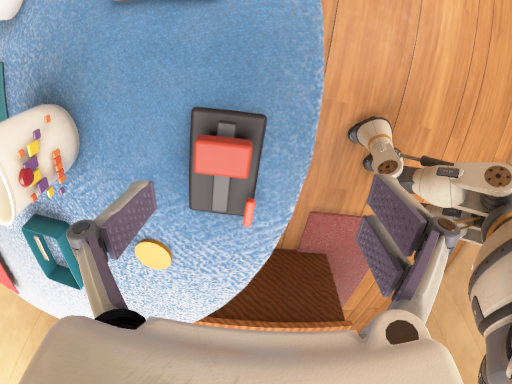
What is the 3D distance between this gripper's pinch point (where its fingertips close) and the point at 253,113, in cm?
13.8

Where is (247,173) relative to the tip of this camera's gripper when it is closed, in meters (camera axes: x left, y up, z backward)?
(0.011, 0.024, -0.107)

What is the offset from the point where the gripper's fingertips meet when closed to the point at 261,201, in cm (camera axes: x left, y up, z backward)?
(-0.5, -0.6, -16.6)

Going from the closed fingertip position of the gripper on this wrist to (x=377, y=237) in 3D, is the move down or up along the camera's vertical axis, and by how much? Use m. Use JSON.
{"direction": "down", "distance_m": 0.018}

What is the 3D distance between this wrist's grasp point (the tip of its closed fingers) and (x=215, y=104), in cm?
14.8

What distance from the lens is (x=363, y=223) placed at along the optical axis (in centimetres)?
12.9

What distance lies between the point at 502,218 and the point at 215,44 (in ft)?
2.078

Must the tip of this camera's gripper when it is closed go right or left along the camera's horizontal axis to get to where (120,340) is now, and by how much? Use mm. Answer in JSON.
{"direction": "left", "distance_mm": 25}

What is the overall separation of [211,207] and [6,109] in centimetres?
35.9

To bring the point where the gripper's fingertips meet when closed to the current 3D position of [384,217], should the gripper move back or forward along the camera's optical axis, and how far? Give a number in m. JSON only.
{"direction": "back", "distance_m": 0.026}

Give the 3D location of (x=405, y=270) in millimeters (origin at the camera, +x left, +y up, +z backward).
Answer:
(-69, -36, -93)

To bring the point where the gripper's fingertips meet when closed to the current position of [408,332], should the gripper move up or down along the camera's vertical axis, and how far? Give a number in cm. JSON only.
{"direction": "down", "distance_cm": 2.2}

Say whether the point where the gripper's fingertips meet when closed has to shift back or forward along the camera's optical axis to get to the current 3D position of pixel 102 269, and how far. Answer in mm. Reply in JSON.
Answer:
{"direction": "back", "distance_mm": 65}

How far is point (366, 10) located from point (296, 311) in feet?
4.321

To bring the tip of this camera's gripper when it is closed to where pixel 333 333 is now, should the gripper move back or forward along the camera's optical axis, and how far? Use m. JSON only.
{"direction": "back", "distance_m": 0.090}

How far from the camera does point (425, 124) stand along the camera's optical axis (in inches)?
37.27

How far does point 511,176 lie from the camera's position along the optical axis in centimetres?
33.0

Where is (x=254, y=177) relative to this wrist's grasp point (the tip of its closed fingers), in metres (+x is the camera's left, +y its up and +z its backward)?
(0.004, 0.022, -0.142)

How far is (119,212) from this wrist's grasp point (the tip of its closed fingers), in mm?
72

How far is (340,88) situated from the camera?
2.908 feet
